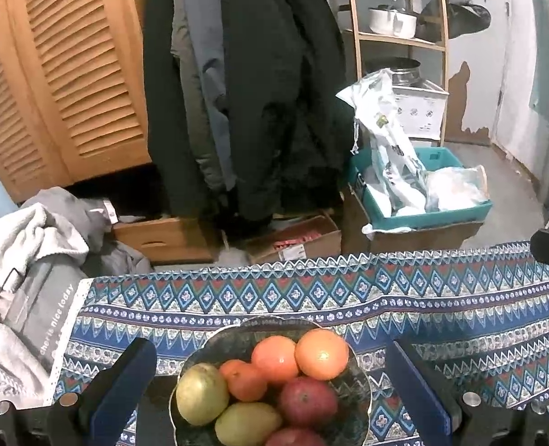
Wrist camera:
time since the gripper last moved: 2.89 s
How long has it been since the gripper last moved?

It has been 2.89 s since the gripper last moved.

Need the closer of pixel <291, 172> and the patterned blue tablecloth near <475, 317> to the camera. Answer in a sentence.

Measured from the camera, the closer of pixel <291, 172> and the patterned blue tablecloth near <475, 317> is the patterned blue tablecloth near <475, 317>.

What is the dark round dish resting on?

The dish is resting on a patterned cloth covering the table.

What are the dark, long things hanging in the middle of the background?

They look like jackets or other clothes hanging up.

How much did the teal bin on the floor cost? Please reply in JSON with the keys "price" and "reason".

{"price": null, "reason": "The photo doesn't show what the bin cost, so I can't tell."}

